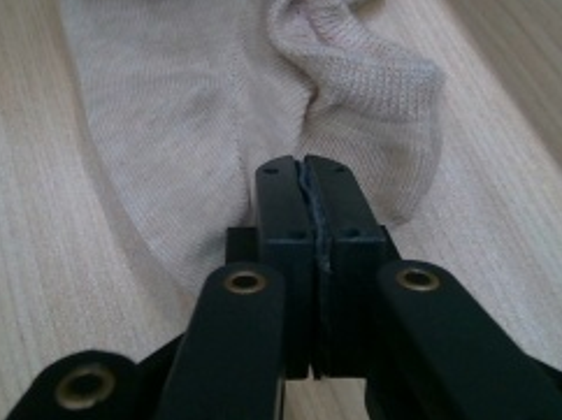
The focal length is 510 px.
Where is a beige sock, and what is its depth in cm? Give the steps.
Pixel: (235, 70)
Edges: (88, 121), (366, 30)
Apparent span = sqrt((366 - 88)^2 + (121 - 30)^2) = 293 px
True span: about 6.9 cm
Depth = focal length * true span / apparent span = 510 * 6.9 / 293 = 12.0 cm
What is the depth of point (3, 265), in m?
0.113
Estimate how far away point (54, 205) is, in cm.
11.8
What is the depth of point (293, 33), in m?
0.110
